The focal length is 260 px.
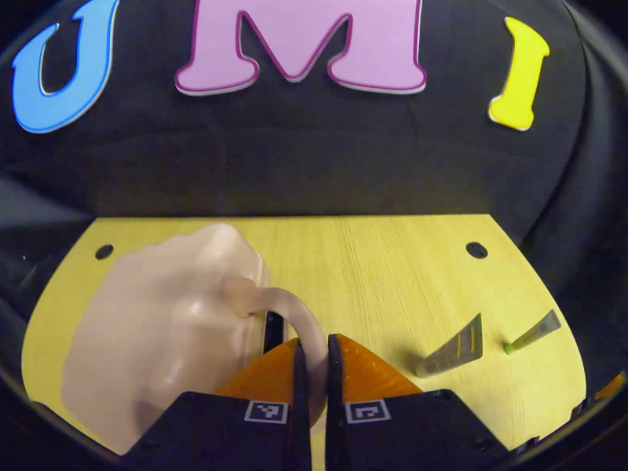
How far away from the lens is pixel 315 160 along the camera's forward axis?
0.41 metres

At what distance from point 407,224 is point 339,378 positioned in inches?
20.97

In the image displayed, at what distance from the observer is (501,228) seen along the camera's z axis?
56.6 cm

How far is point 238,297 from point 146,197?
44.6 cm

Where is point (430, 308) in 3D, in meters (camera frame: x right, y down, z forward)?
(0.200, 0.146, 0.384)

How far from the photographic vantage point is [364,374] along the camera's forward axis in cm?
9.3

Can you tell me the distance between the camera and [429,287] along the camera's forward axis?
0.42 meters

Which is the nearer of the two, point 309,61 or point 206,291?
point 206,291

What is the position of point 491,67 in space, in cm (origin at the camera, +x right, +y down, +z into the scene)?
(30.9, -32.5, 25.3)

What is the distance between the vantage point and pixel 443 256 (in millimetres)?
486

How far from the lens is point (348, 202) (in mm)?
518

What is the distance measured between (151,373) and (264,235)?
1.431 ft

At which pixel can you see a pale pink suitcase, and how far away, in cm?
[161,343], 12.0 cm

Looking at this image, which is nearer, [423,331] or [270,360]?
[270,360]

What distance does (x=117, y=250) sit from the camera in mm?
458

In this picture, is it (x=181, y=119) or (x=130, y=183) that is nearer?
(x=181, y=119)

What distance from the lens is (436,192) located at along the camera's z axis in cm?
50.0

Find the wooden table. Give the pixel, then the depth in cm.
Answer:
(365, 264), 46.9 cm

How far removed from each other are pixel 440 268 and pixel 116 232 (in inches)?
30.32
